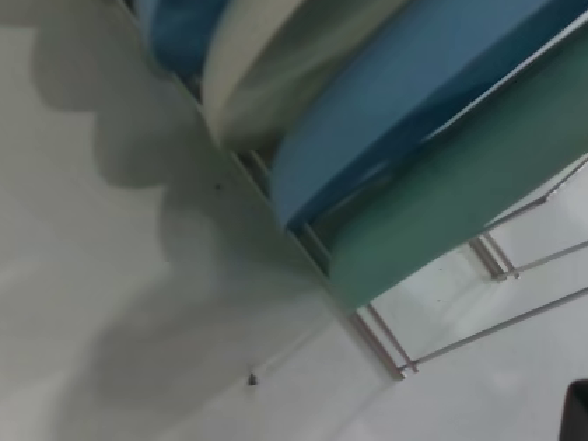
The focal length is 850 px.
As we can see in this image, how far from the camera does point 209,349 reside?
1.012 feet

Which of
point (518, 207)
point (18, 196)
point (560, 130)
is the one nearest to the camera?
point (560, 130)

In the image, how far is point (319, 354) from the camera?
0.332 m

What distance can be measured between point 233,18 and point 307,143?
4.0 cm

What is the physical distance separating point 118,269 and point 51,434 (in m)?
0.060

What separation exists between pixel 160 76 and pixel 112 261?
7.9 cm

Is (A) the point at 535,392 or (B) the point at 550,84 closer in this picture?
(B) the point at 550,84

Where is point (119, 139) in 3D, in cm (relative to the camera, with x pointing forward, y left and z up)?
(31.7, 6.4, 3.0)

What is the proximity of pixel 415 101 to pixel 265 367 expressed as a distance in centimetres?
14.0

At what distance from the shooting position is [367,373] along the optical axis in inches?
13.39

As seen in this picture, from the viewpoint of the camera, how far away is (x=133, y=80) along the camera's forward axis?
32.7 centimetres

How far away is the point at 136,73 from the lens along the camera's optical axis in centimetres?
32.9

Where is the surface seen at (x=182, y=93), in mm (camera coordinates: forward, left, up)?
(334, 43, 49)

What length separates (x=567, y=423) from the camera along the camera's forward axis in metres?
0.123

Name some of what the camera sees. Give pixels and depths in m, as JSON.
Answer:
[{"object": "stacked blue plates", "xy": [475, 59], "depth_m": 0.205}]

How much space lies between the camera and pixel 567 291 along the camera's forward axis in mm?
415

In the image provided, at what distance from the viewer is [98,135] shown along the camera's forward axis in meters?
0.313

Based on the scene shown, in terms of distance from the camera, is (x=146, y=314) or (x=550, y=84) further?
(x=146, y=314)
